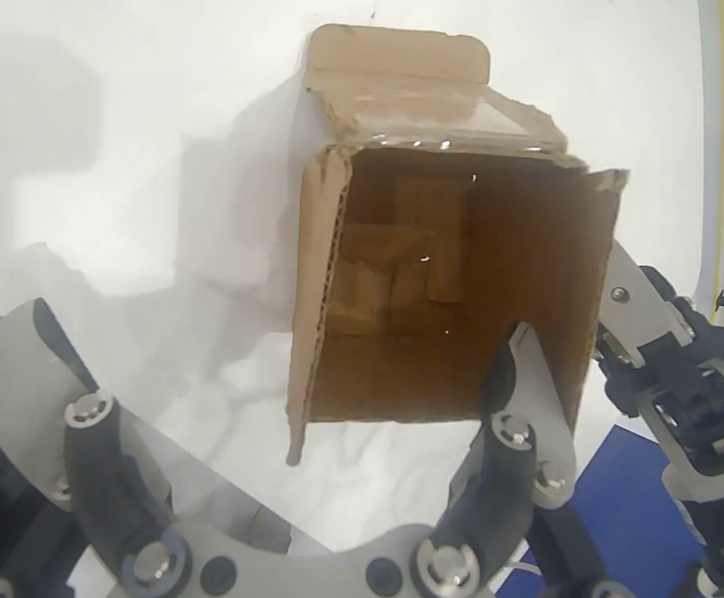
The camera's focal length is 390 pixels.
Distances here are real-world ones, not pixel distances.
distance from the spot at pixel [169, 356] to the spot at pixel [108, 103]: 4 inches
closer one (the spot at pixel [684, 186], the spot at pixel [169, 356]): the spot at pixel [169, 356]
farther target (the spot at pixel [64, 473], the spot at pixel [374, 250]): the spot at pixel [374, 250]
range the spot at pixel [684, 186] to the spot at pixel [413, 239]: 18 inches
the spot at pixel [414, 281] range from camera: 8 inches
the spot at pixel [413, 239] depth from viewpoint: 8 inches
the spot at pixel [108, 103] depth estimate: 5 inches
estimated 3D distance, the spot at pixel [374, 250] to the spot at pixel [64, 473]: 6 inches
